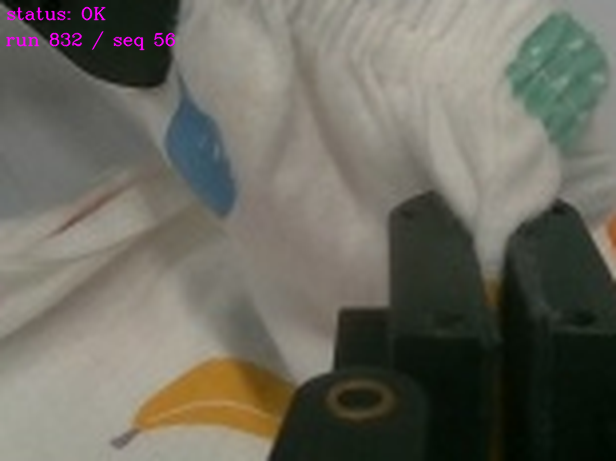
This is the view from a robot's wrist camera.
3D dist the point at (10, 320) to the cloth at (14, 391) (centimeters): 1.4
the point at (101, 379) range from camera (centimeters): 17.9
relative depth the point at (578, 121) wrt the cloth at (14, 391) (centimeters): -7.5
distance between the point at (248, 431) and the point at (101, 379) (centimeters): 3.5
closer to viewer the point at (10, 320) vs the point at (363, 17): point at (363, 17)
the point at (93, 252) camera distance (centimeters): 18.7
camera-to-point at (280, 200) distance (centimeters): 11.6
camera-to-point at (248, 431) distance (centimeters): 16.4
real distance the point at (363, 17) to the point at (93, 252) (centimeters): 9.9
